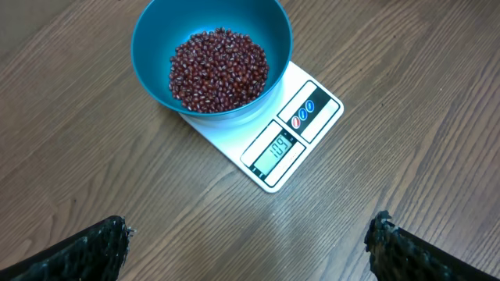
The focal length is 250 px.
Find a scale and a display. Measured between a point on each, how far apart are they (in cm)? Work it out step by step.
Scale: at (268, 139), depth ≈ 31.6 cm
Display: at (275, 152), depth ≈ 31.4 cm
Offset in the image plane ≈ 1.8 cm
Depth offset = 31.6 - 31.4 = 0.2 cm
Total distance = √(offset in the image plane² + depth offset²) = √(1.8² + 0.2²) = 1.8 cm
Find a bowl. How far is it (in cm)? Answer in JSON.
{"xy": [173, 19], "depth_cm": 30.2}
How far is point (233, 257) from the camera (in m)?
0.301
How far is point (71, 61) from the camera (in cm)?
37.7
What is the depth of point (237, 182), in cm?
32.4
